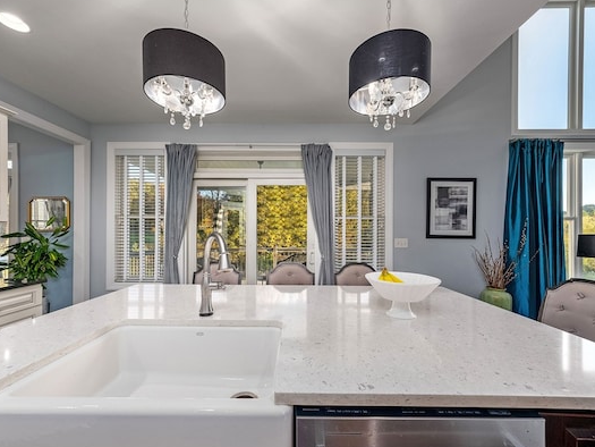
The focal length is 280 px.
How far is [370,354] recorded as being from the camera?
0.83m

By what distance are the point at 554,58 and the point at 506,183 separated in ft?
5.65

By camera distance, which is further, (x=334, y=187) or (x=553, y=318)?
(x=334, y=187)

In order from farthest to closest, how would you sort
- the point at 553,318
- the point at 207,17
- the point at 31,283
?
1. the point at 31,283
2. the point at 207,17
3. the point at 553,318

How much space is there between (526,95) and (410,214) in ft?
6.85

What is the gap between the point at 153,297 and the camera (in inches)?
59.2

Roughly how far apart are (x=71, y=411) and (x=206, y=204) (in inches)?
126

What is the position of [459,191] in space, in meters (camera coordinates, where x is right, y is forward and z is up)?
(1.97, 3.47, 0.39)

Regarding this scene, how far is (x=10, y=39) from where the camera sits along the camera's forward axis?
192 cm

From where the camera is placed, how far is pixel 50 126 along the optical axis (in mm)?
2854

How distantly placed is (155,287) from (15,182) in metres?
3.18

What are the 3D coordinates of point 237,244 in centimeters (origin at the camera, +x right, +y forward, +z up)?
(-79, 367, -27)

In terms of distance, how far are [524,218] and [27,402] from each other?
4367mm

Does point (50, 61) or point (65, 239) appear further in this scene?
point (65, 239)

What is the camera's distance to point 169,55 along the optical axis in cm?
116

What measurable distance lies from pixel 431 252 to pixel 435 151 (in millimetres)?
1236

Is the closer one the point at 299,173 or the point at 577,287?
the point at 577,287

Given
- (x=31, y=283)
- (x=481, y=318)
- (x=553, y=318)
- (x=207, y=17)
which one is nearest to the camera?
(x=481, y=318)

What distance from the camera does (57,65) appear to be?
2215 millimetres

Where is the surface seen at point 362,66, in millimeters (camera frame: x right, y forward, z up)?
(283, 1249, 690)

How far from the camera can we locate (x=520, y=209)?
342cm

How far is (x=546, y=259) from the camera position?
339 cm

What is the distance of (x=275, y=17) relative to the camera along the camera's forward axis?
173cm
